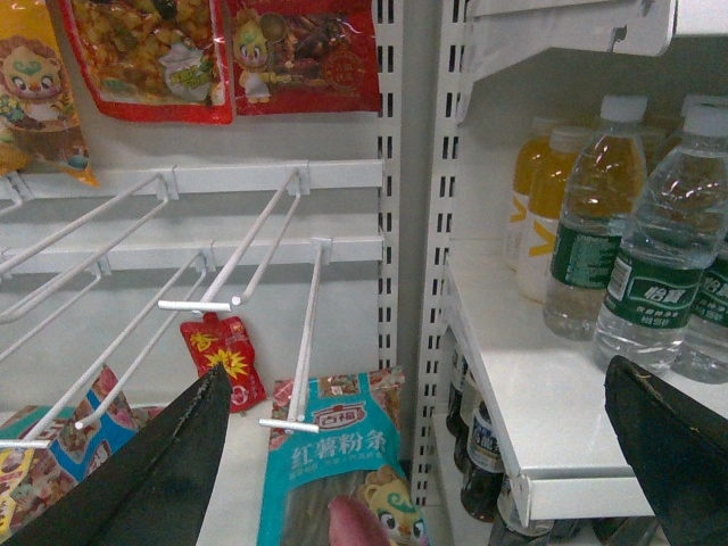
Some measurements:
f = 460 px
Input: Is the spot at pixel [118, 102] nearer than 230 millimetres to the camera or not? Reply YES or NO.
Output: NO
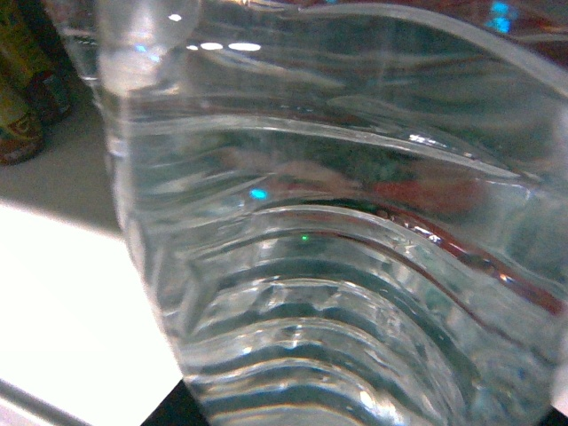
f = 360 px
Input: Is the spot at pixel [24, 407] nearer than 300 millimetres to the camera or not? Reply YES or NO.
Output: YES
